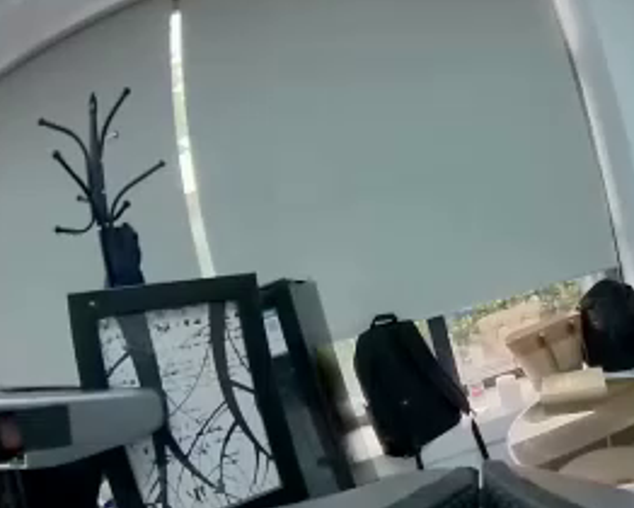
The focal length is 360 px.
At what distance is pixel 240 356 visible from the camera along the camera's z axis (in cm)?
24.2

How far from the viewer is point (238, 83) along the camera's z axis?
1.752m

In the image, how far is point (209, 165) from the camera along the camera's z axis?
1.751 m

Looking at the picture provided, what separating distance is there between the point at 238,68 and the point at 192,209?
0.672 metres

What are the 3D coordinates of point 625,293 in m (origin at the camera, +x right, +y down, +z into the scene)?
(1.191, 0.147, 1.086)

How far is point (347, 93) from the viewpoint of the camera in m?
1.652

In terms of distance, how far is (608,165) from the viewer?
1.336 m

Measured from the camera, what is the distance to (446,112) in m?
1.561

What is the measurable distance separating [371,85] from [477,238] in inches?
33.54

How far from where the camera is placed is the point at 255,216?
1697mm

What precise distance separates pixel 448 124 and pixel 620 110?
795 millimetres

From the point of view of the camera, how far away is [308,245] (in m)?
1.645

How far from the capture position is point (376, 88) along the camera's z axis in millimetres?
1628

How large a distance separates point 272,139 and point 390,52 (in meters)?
0.672

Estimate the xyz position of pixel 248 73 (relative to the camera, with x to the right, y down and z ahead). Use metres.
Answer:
(-0.358, -0.824, 1.745)

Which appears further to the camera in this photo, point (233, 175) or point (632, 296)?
point (233, 175)

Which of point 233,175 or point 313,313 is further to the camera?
point 233,175

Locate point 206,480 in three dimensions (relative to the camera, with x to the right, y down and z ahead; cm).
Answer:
(-7.9, 13.8, 22.3)

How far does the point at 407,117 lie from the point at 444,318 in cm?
92.7

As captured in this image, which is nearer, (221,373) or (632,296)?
(221,373)

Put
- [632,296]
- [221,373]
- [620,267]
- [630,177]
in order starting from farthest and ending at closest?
[620,267] > [630,177] > [632,296] > [221,373]

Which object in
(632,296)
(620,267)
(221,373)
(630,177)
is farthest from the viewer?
(620,267)

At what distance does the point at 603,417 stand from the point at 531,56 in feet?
5.636
